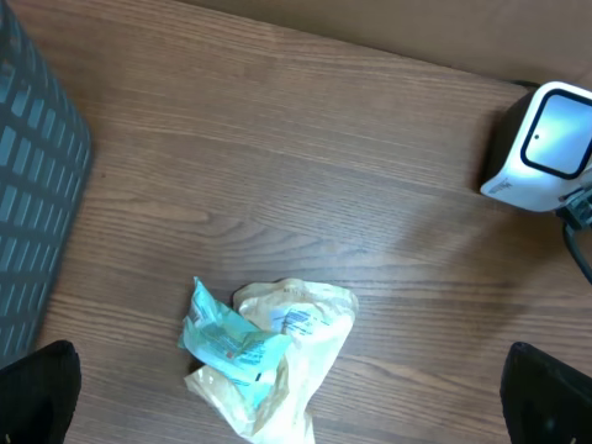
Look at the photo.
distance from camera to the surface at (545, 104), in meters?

Around 0.427 m.

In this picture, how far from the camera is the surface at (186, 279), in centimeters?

Around 44.5 cm.

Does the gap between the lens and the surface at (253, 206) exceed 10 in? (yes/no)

Yes.

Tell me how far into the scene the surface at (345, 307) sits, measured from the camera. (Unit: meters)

Around 0.438 m.

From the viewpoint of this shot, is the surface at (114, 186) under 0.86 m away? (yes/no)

Yes.

